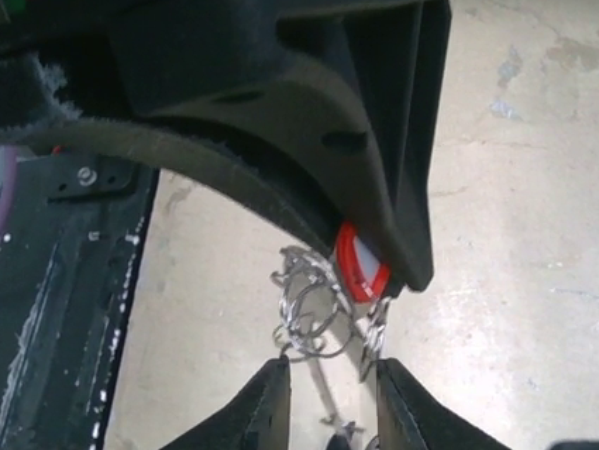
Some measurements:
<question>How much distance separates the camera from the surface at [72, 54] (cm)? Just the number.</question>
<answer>8.8</answer>
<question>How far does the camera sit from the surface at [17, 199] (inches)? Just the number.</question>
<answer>18.8</answer>
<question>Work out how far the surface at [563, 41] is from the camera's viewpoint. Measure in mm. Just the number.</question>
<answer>427</answer>
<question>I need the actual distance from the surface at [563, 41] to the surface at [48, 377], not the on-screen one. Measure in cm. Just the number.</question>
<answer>41.1</answer>
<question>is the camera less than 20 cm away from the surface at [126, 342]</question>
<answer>no</answer>
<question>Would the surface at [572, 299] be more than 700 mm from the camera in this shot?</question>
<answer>no</answer>
